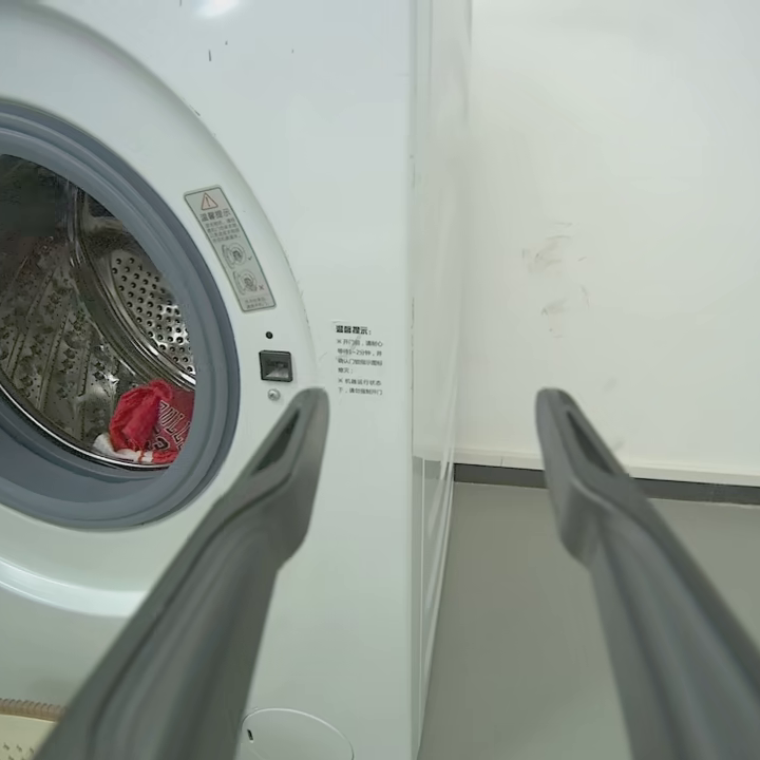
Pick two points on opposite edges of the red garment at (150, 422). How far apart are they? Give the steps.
Physical span ~ 8.3 cm
Edge pixels: (137, 458), (166, 383)
Apparent span = sqrt((166 - 137)**2 + (458 - 383)**2) = 80 px
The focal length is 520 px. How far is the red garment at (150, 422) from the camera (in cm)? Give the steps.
Depth = focal length * physical span / apparent span = 520 * 8.3 / 80 = 54.0 cm
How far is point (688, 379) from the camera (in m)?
0.943
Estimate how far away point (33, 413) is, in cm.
53.9
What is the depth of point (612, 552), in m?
0.078
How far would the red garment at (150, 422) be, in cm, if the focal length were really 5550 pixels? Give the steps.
Depth = focal length * physical span / apparent span = 5550 * 8.3 / 80 = 575.8 cm
